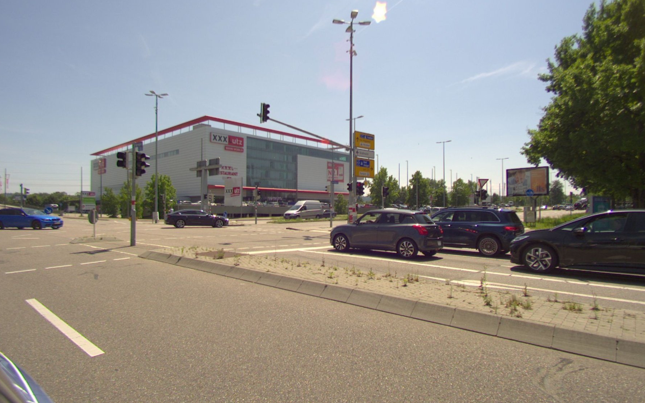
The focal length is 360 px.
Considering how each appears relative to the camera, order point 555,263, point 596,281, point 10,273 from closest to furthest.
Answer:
point 10,273 → point 596,281 → point 555,263

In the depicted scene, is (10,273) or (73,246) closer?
(10,273)

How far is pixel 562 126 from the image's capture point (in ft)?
72.7

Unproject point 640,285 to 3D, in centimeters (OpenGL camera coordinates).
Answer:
(629, -161, -741)

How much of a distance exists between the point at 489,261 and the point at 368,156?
13.7 metres

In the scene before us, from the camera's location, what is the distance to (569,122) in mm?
22083

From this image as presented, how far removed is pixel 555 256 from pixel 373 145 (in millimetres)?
16158

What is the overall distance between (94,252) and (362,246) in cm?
826

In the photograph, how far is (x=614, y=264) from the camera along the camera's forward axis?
794 centimetres

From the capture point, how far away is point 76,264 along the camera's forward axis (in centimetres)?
852

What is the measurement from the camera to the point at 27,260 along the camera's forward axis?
9.22m

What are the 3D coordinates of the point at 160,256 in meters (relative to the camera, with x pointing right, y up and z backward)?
(-4.13, -1.35, -9.01)

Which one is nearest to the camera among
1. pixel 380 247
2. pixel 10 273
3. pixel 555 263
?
pixel 10 273

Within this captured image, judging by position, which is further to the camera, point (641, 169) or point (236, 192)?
point (236, 192)

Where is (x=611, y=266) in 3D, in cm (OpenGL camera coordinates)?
(620, -136, -800)

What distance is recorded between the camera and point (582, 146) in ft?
79.1

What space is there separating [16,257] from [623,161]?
110ft

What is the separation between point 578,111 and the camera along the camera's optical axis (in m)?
21.3

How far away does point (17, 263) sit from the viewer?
8.64 metres

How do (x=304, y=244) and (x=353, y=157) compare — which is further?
(x=353, y=157)

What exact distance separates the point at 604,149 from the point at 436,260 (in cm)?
1871

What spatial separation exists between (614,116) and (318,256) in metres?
25.9

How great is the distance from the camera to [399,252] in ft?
35.9
